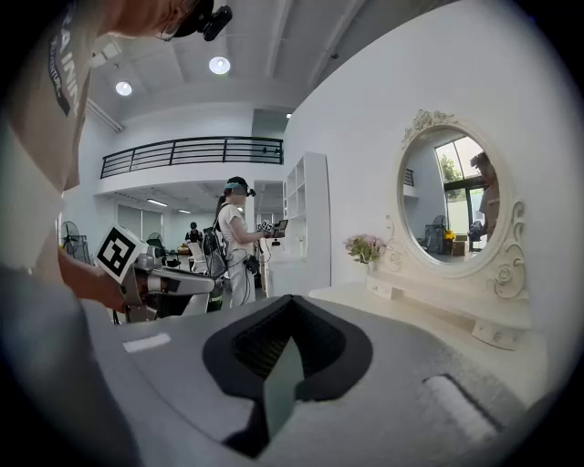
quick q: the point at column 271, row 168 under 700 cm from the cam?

yes

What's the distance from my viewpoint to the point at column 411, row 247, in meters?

0.534 m

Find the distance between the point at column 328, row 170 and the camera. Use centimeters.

131.4 cm

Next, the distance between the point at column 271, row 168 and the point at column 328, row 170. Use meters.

2.285 m

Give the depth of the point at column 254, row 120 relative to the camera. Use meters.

3.412 m

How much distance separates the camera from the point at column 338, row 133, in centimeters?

108.0 cm

